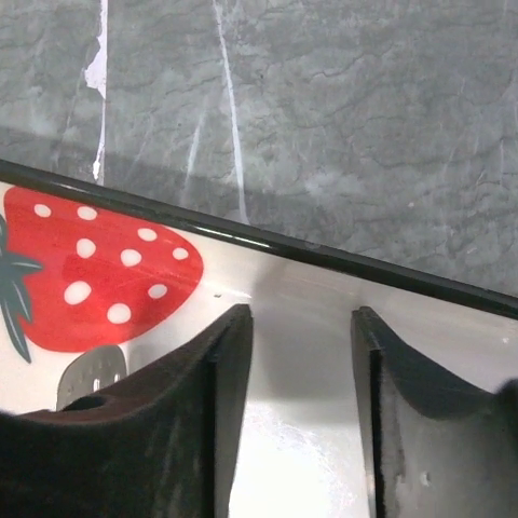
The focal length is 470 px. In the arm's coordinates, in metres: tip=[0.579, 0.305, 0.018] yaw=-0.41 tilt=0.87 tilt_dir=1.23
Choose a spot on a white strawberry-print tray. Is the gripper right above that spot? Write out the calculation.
White strawberry-print tray: pixel (10, 275)
Spot straight below the gripper: (303, 313)
Offset right in the picture ≈ -0.101 m
Offset up in the picture ≈ 0.012 m
Picture right, in the arm's axes = (cos(yaw), sin(yaw)) = (cos(-0.41), sin(-0.41)) = (0.917, -0.399)
Picture up, in the arm's axes = (-sin(yaw), cos(yaw)) = (0.399, 0.917)
Move = offset right × picture right + offset up × picture up = -0.101 × (0.917, -0.399) + 0.012 × (0.399, 0.917) = (-0.088, 0.051) m
Target = tip + move = (0.579, 0.305) + (-0.088, 0.051) = (0.491, 0.356) m
Distance to move = √((-0.088)² + 0.051²) = 0.102 m
Lined up (within 0.02 m)? 0.102 ≥ 0.02, so no
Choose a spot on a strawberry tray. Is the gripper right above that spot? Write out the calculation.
Strawberry tray: pixel (42, 281)
Spot straight below the gripper: (303, 313)
Offset right in the picture ≈ -0.089 m
Offset up in the picture ≈ 0.010 m
Picture right, in the arm's axes = (cos(yaw), sin(yaw)) = (cos(-0.41), sin(-0.41)) = (0.917, -0.399)
Picture up, in the arm's axes = (-sin(yaw), cos(yaw)) = (0.399, 0.917)
Move = offset right × picture right + offset up × picture up = -0.089 × (0.917, -0.399) + 0.010 × (0.399, 0.917) = (-0.078, 0.045) m
Target = tip + move = (0.579, 0.305) + (-0.078, 0.045) = (0.501, 0.350) m
Distance to move = √((-0.078)² + 0.045²) = 0.090 m
Lined up (within 0.02 m)? 0.090 ≥ 0.02, so no
